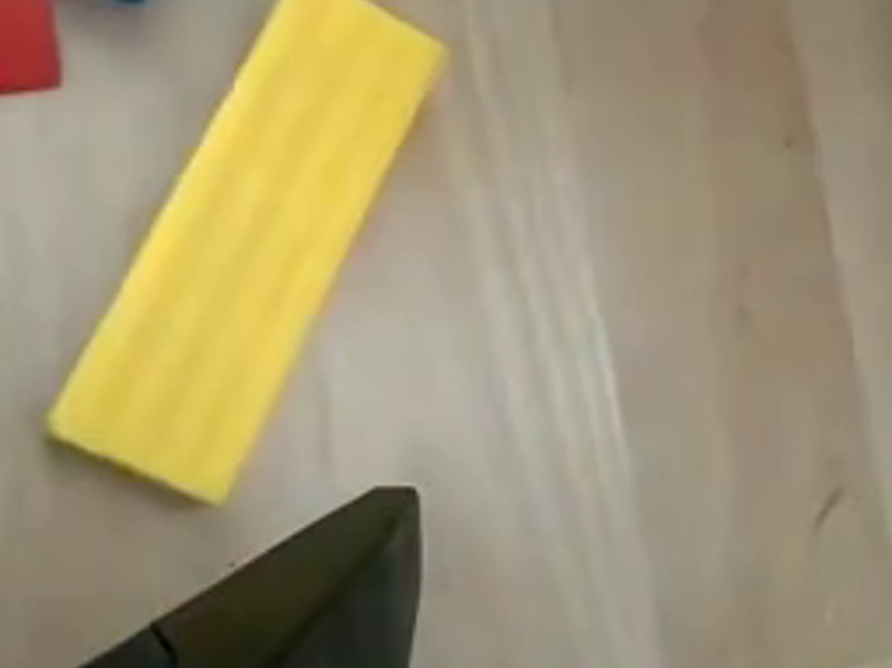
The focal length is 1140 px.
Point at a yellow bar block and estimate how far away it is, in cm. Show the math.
Location: (162, 410)
Edges: (129, 471), (376, 8)
Apparent size = √((376 − 129)² + (471 − 8)²) = 525 px
True size ≈ 7.1 cm
Distance from the camera = focal length × true size / apparent size = 1140 × 7.1 / 525 = 15.4 cm
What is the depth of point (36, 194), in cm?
15.1
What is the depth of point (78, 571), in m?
0.147
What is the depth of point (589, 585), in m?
0.175
